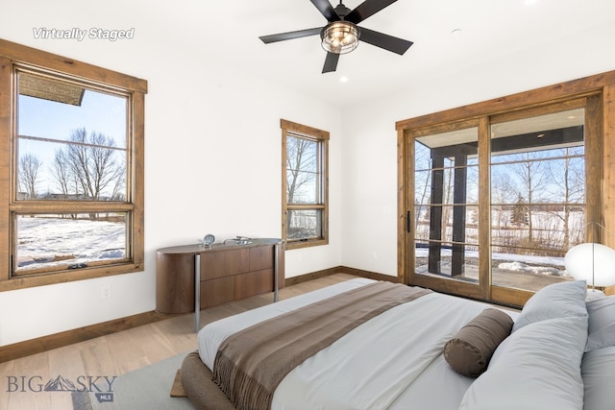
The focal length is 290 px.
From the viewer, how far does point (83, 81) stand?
106 inches

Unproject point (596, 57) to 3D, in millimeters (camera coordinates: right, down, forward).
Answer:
(2965, -1519, 2938)

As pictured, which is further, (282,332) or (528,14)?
(528,14)

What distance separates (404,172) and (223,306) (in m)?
3.21

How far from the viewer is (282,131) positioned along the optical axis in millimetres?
4355

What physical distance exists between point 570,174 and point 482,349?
311 cm

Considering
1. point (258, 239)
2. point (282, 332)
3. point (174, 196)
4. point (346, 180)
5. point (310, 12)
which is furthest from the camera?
point (346, 180)

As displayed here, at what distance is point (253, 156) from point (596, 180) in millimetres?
3936

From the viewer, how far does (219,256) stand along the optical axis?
3025 mm

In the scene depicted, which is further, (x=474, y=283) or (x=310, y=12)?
(x=474, y=283)

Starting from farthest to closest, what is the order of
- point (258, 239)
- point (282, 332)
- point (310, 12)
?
point (258, 239)
point (310, 12)
point (282, 332)

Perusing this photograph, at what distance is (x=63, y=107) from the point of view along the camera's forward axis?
2639 millimetres

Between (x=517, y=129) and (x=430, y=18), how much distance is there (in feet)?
5.92

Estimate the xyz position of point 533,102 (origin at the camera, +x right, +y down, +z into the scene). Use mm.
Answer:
(2595, -1179, 3281)

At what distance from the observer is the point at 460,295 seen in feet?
12.9

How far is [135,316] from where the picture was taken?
115 inches

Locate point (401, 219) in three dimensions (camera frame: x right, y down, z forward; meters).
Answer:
(1.45, 0.22, 4.41)

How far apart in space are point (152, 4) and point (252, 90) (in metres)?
1.53

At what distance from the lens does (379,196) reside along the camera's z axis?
4.73 m

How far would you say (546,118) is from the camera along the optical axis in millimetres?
3330

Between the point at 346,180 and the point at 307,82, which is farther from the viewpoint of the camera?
the point at 346,180

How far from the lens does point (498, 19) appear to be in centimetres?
278

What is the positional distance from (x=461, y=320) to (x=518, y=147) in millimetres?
2819
